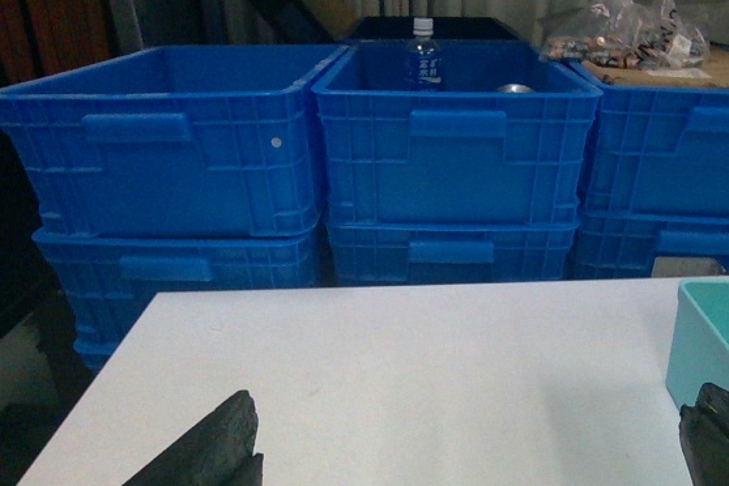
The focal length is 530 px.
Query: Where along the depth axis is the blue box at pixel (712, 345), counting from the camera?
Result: Approx. 375 millimetres.
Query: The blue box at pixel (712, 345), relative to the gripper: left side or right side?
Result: Right.
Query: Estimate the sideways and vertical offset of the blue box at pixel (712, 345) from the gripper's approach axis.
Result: Right: 193 millimetres and down: 161 millimetres.
